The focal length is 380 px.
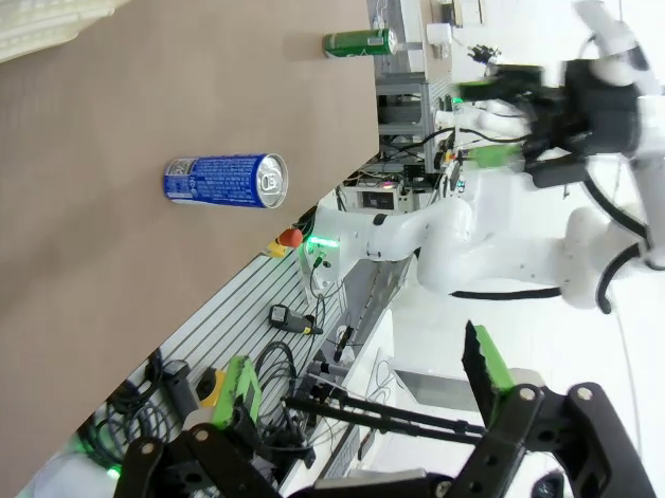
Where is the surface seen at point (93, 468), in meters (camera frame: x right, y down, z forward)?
(-0.322, 0.295, 0.384)

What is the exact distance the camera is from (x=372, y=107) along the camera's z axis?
0.929 meters

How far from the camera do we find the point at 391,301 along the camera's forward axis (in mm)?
4467

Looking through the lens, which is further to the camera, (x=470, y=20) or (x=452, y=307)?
(x=452, y=307)

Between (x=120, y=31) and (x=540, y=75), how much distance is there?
421mm

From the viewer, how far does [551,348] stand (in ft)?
10.389

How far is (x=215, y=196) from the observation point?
358 mm

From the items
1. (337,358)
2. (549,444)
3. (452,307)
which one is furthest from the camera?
(452,307)

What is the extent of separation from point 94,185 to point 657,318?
4591 millimetres

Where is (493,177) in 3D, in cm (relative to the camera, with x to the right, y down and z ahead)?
(110.1, -49.4, 243.6)

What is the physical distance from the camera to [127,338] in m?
0.360

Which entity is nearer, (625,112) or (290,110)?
(625,112)

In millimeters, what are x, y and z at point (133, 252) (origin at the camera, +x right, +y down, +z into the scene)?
(-206, 3, 362)

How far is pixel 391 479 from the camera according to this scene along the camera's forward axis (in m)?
0.077

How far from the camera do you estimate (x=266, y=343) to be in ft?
2.800

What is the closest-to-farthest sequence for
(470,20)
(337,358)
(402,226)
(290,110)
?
(290,110) < (402,226) < (337,358) < (470,20)

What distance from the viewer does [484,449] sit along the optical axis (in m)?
0.076

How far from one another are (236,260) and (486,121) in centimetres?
208.2

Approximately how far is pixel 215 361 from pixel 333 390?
1.437 ft

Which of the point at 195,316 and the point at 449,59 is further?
the point at 449,59

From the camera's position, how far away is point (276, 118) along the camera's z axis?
568 mm

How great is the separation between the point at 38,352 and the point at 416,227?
759 mm

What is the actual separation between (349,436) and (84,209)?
103.9cm
